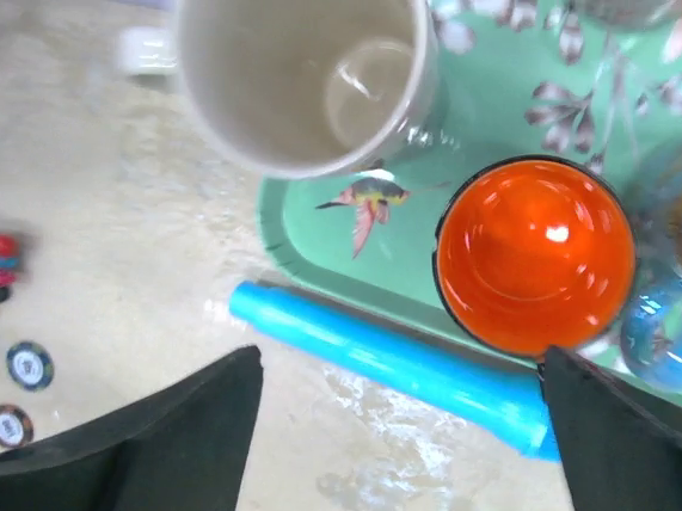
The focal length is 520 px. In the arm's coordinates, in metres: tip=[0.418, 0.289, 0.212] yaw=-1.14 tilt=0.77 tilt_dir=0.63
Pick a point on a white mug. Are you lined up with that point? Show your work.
White mug: pixel (306, 74)
Spot straight below the gripper: (454, 317)
Error right in the image ≈ -0.070 m
Error up in the image ≈ 0.129 m
Image right, in the arm's axes = (cos(yaw), sin(yaw)) = (cos(-1.14), sin(-1.14)) = (0.418, -0.909)
Image up, in the arm's axes = (-sin(yaw), cos(yaw)) = (0.909, 0.418)
Move = error right · image right + error up · image up = -0.070 · (0.418, -0.909) + 0.129 · (0.909, 0.418) = (0.088, 0.118) m
New position = tip + move = (0.418, 0.289) + (0.088, 0.118) = (0.506, 0.407) m
Distance to move = √(0.088² + 0.118²) = 0.147 m
Lined up (within 0.02 m)? 0.147 ≥ 0.02, so no
